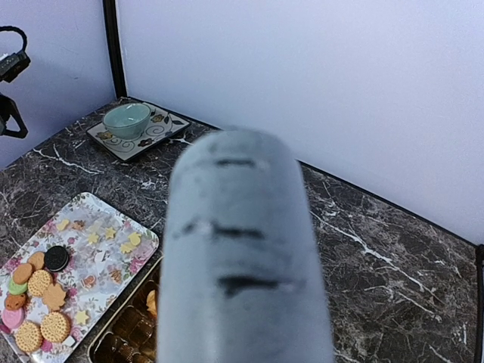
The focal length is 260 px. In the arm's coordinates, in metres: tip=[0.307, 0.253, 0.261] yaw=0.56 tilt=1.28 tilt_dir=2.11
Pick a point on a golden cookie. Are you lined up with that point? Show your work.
Golden cookie: pixel (41, 279)
Where the gripper would land if it went straight down: below the picture
Error right in the picture: about -0.287 m
Error up in the picture: about 0.090 m
Picture right, in the arm's axes = (cos(yaw), sin(yaw)) = (cos(0.56), sin(0.56)) = (0.847, 0.531)
Picture up, in the arm's axes = (-sin(yaw), cos(yaw)) = (-0.531, 0.847)
Move = error right * picture right + error up * picture up = -0.287 * (0.847, 0.531) + 0.090 * (-0.531, 0.847) = (-0.291, -0.076) m
New position = tip + move = (0.307, 0.253) + (-0.291, -0.076) = (0.016, 0.177) m
Distance to move = sqrt((-0.291)^2 + (-0.076)^2) = 0.301 m
Lined up (within 0.02 m)? 0.301 >= 0.02, so no
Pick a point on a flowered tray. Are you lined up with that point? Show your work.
Flowered tray: pixel (93, 280)
Where the gripper would land if it went straight down: below the picture
Error right in the picture: about -0.196 m
Error up in the picture: about 0.112 m
Picture right, in the arm's axes = (cos(yaw), sin(yaw)) = (cos(0.56), sin(0.56)) = (0.847, 0.531)
Picture up, in the arm's axes = (-sin(yaw), cos(yaw)) = (-0.531, 0.847)
Move = error right * picture right + error up * picture up = -0.196 * (0.847, 0.531) + 0.112 * (-0.531, 0.847) = (-0.225, -0.009) m
New position = tip + move = (0.307, 0.253) + (-0.225, -0.009) = (0.082, 0.244) m
Distance to move = sqrt((-0.225)^2 + (-0.009)^2) = 0.225 m
Lined up (within 0.02 m)? 0.225 >= 0.02, so no
